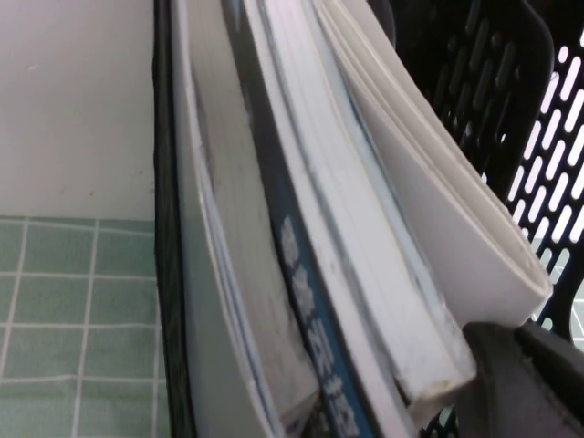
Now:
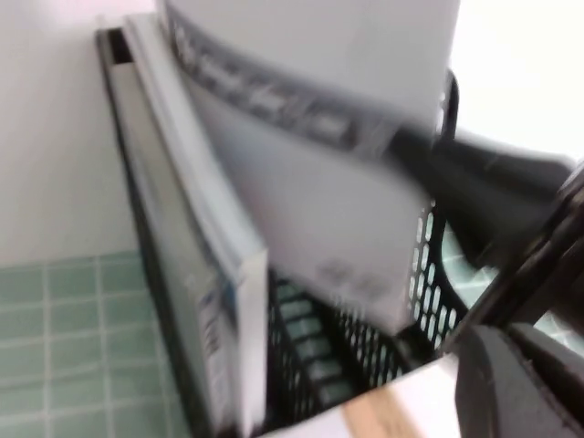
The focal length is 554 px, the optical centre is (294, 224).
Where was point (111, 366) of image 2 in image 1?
[89, 378]
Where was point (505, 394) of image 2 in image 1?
on the gripper
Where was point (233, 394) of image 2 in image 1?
out of view
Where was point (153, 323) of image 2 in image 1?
[156, 325]
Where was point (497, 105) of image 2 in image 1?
out of view
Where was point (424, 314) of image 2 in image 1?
hidden
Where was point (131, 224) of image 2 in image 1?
[151, 188]
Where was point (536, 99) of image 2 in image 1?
out of view
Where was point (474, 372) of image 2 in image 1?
on the gripper
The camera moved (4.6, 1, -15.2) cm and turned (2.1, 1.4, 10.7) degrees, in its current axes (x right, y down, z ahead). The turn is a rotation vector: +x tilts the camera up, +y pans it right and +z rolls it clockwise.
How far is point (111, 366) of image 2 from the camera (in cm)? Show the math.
Match in image 1: (89, 378)
Lens distortion: small
With the camera's turn undone = (89, 378) rotated by (-2.1, -1.4, -10.7) degrees = (106, 439)
Parallax in y = 439 - 366 = 73 px
Pixels from centre = 439 - 224 = 215 px
Depth = (focal length * move down - pixels from centre * move ahead) / parallax = (554 * 1 - 215 * (-15.2)) / 73 = (554 - (-3268)) / 73 = 3822 / 73 = 52.4 cm
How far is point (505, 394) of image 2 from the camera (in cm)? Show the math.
Match in image 1: it moves with the camera, so can't triangulate
Depth ≈ 8.6 cm
